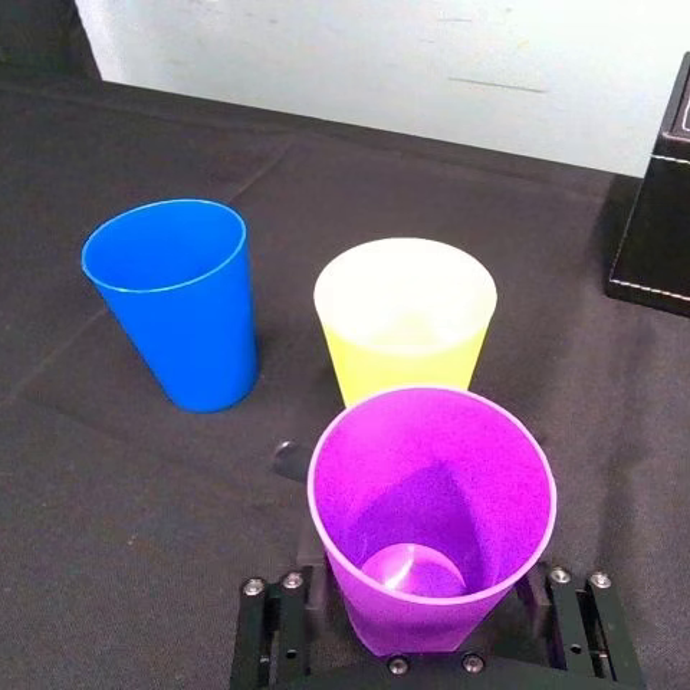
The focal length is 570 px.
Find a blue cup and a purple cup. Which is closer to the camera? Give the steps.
Blue cup: at (174, 302), depth ≈ 21.1 cm
Purple cup: at (434, 518), depth ≈ 19.0 cm
Compare the depths: 19.0 < 21.1
Closer: purple cup
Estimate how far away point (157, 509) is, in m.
0.233
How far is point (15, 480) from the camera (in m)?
0.243
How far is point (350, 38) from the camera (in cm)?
71.2
